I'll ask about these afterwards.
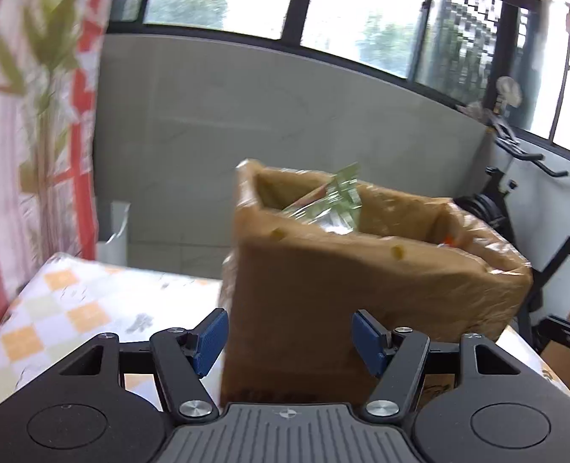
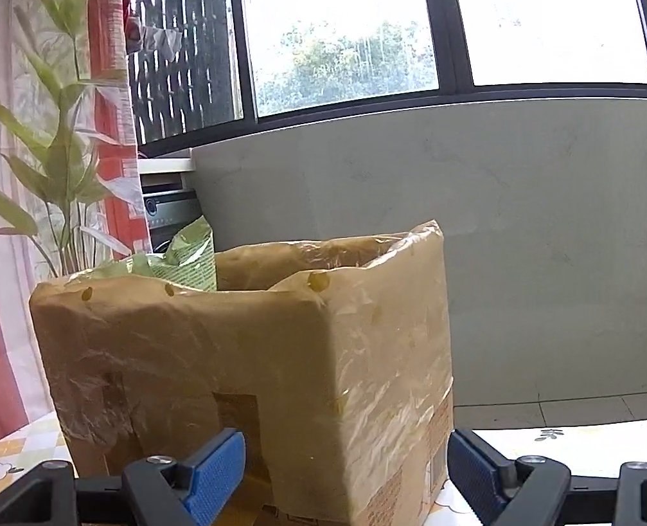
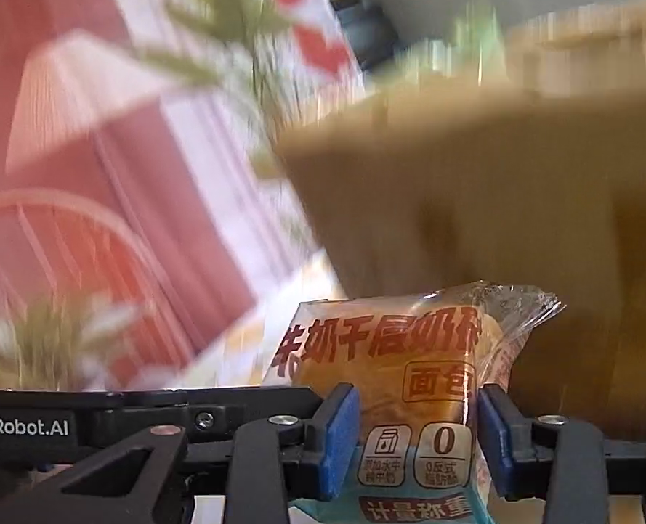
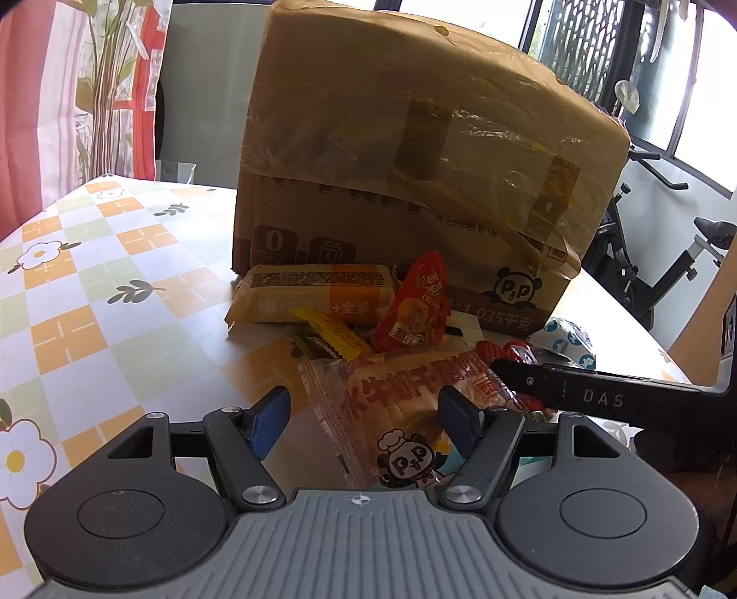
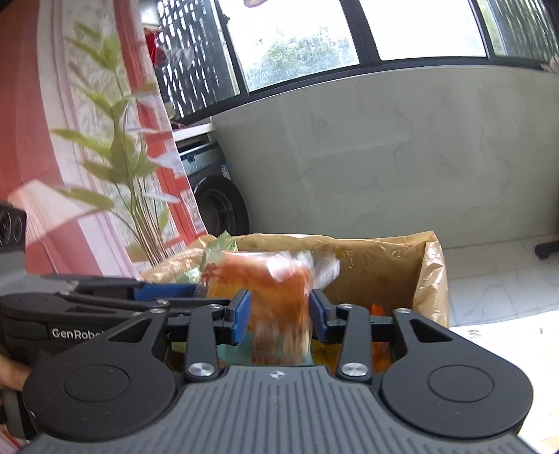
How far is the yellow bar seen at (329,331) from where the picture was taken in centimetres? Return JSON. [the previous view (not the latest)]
{"result_cm": 18.8}

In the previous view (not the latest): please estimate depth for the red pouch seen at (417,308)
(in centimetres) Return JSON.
{"result_cm": 22.1}

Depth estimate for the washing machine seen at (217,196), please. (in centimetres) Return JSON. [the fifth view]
{"result_cm": 130.4}

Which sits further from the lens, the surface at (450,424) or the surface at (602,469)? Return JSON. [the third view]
{"result": "surface at (450,424)"}

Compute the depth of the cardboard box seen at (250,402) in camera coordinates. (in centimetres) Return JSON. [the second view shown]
{"result_cm": 23.6}

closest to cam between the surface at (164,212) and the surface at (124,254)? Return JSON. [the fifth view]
{"result": "surface at (124,254)"}

